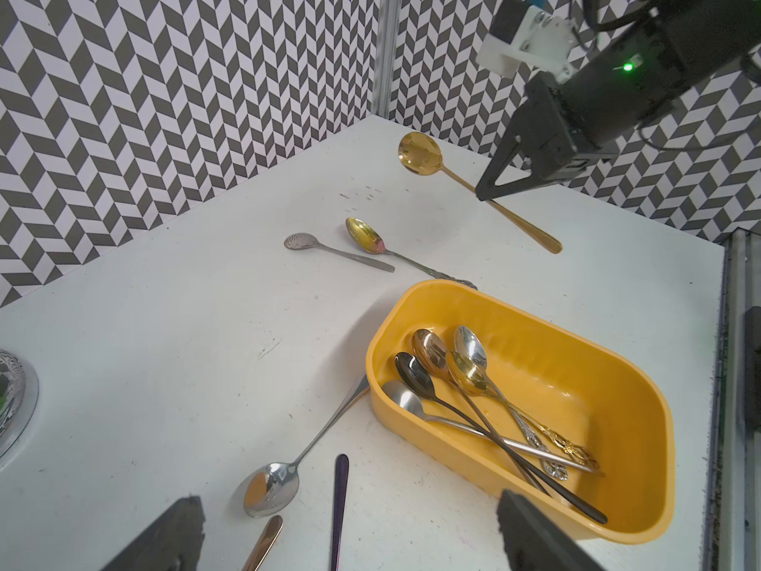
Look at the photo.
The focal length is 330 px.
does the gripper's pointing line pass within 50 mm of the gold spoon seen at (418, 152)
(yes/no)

No

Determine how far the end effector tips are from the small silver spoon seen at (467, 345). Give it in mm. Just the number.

298

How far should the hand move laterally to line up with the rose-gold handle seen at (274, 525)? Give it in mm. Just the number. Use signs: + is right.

-51

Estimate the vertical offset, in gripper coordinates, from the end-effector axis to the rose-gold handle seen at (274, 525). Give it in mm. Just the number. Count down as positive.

181

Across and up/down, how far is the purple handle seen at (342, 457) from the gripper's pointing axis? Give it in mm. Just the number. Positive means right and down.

[7, 159]

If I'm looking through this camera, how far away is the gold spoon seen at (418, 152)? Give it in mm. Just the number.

361

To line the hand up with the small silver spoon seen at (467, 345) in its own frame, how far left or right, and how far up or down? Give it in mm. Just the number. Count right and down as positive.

[142, 98]

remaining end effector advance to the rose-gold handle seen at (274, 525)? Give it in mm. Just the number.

110

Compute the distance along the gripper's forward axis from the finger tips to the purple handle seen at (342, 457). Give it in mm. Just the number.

156

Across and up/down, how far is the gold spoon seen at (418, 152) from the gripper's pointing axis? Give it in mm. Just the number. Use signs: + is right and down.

[92, -75]

